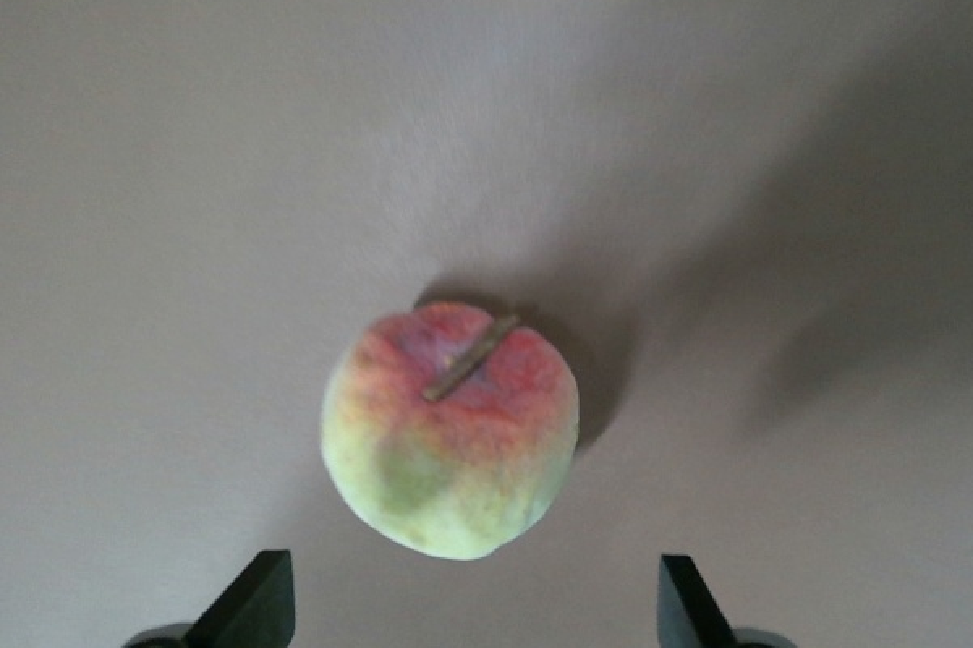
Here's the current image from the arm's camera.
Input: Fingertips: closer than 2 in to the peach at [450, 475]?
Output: Yep.
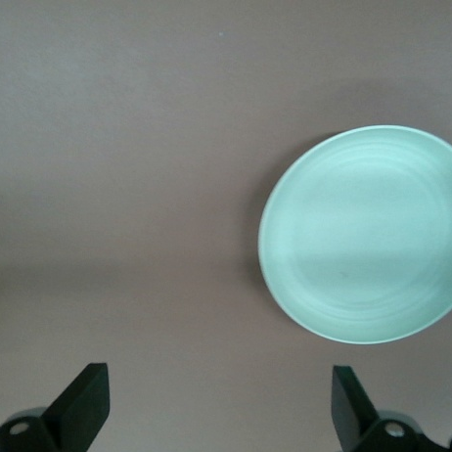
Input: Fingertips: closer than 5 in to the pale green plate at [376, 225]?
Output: Nope.
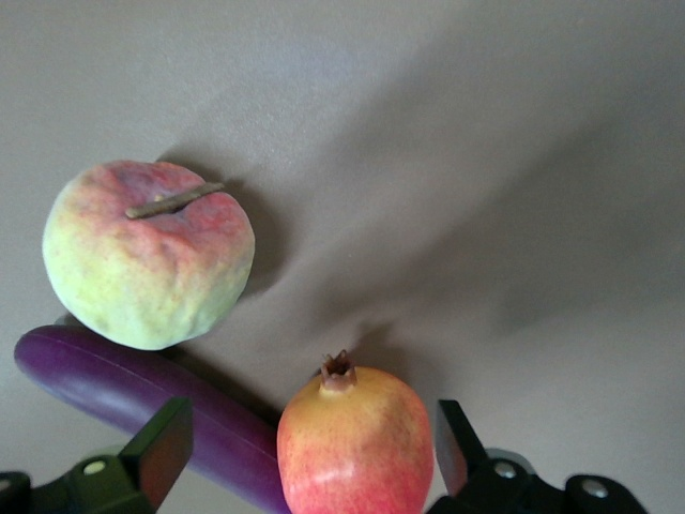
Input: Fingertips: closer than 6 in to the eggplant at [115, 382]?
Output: Yep.
